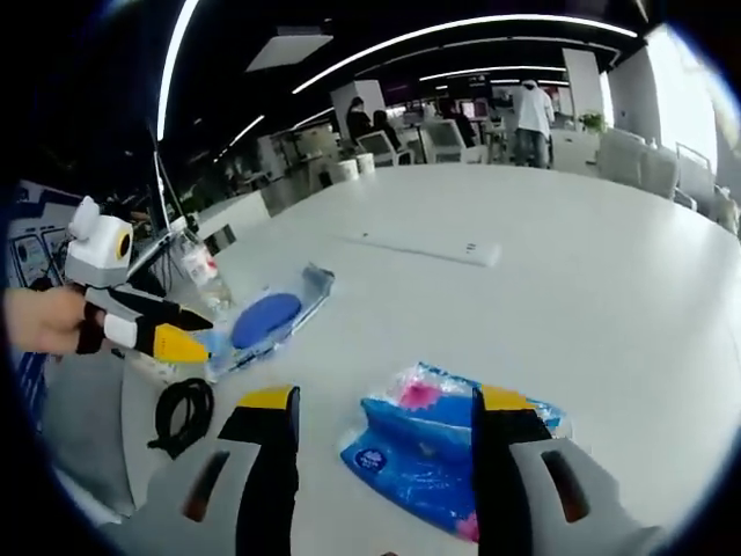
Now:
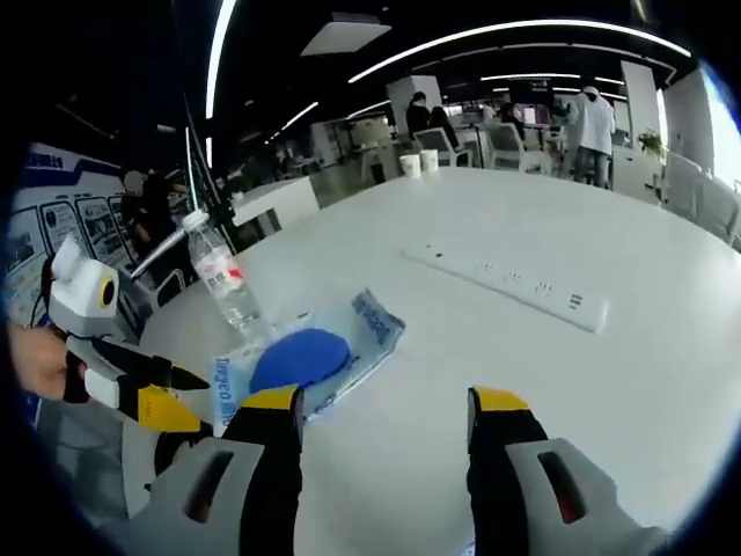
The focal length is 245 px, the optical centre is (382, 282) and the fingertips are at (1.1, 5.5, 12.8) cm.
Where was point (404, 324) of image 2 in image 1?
[333, 274]
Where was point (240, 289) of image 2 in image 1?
[216, 277]
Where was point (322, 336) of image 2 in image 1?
[280, 297]
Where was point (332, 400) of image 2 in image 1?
[290, 332]
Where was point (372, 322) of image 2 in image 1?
[314, 281]
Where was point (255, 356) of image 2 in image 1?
[232, 320]
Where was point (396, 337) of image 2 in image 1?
[329, 284]
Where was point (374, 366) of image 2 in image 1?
[316, 306]
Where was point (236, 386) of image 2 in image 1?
[220, 343]
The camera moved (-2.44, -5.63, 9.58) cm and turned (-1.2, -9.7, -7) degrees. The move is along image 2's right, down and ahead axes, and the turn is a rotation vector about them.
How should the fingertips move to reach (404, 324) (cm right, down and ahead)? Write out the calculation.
Match in image 1: (333, 274)
Lens distortion: small
Without the rotation = (333, 274) rotated by (1.2, 9.7, 7) degrees = (377, 266)
Disparity in y = 266 - 324 = -58 px
Pixels from centre = 266 - 282 = -16 px
Depth = (focal length * move down - pixels from centre * move ahead) / disparity = (245 * (-5.63) - (-16) * 9.58) / (-58) = (-1379.35 - (-153.28)) / (-58) = -1226.07 / (-58) = 21.1 cm
Right of the camera = (x - centre x) * depth / focal length = (404 - 382) * 21.1 / 245 = 1.9 cm
Down from the camera = (y - centre y) * depth / focal length = (324 - 282) * 21.1 / 245 = 3.6 cm
Offset = (right, down, depth) - fingertips = (1.9, 3.6, 21.1) - (1.1, 5.5, 12.8) = (0.8, -1.9, 8.3) cm
Between the fingers? no
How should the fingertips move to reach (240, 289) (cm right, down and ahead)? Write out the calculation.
Match in image 1: (216, 277)
Lens distortion: too large to triangulate
Estimated depth ~ 28.8 cm
Right of the camera ~ -19.0 cm
Down from the camera ~ 0.8 cm
Offset = (right, down, depth) - fingertips = (-19.0, 0.8, 28.8) - (1.1, 5.5, 12.8) = (-20.1, -4.7, 16.0) cm
Between the fingers? no
